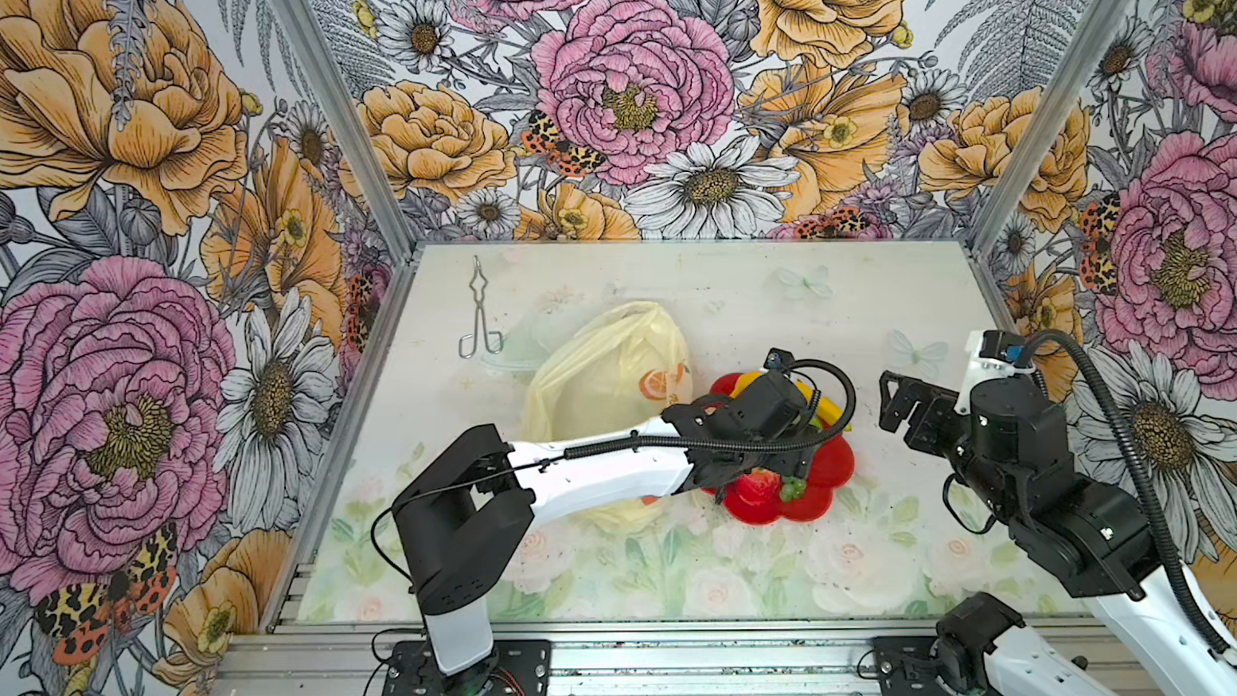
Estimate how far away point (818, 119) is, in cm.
106.5
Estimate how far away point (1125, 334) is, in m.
0.894
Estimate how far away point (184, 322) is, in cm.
70.7
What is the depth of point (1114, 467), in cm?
91.5
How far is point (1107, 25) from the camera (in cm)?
90.3
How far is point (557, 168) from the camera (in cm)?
113.6
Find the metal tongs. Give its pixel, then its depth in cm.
(478, 283), 118.0 cm
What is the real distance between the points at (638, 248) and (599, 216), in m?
0.105
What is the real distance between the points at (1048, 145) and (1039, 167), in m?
0.045
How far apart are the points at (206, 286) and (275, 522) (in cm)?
36.4
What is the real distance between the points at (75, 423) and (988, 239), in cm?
141.5
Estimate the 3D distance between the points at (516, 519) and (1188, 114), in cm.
94.7
